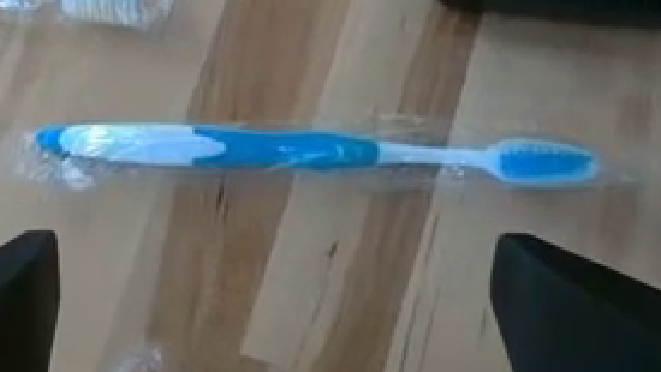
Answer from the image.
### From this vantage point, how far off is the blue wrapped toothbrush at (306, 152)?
approx. 0.256 metres

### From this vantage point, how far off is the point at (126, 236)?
approx. 0.260 metres

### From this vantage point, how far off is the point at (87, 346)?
approx. 0.252 metres

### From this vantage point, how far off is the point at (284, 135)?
approx. 0.258 metres

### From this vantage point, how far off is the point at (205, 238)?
approx. 0.259 metres

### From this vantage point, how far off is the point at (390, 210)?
approx. 0.257 metres

